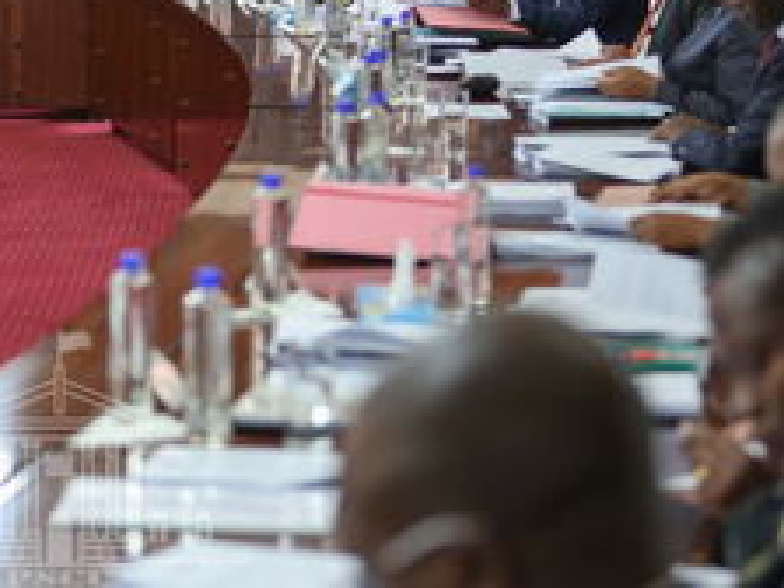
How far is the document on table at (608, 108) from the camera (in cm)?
572.7
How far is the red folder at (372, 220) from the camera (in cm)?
416.0
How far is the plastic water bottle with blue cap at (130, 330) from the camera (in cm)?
309.6
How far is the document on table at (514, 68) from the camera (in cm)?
673.4
